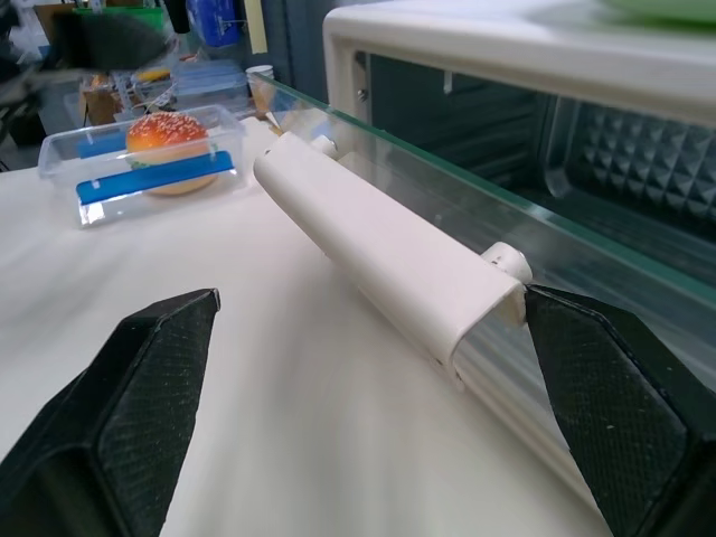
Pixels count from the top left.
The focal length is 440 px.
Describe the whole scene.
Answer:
The two dark, textured fingers of a gripper are in the foreground, with a long white handle on a glass door between them. The door belongs to a white appliance and is open above a white surface, where a clear container with blue clips holds a burger-like item. The cluttered background is blurry, with a paper cup and various containers.
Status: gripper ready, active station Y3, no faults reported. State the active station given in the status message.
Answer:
Station Y3
Depth estimate for the door handle located at (380,252), please. (in meters) Return JSON.
Answer:
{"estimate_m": 0.119}
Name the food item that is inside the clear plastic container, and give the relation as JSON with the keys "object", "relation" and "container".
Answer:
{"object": "sesame-topped burger bun", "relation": "in", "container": "clear plastic container with blue clips"}
Estimate how far the door handle located at (380,252) lies from the surface at (243,472) in the physical scene. (in meters) Return JSON.
Answer:
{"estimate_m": 0.161}
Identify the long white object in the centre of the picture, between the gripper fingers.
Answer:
It is a white handle attached to a glass door.
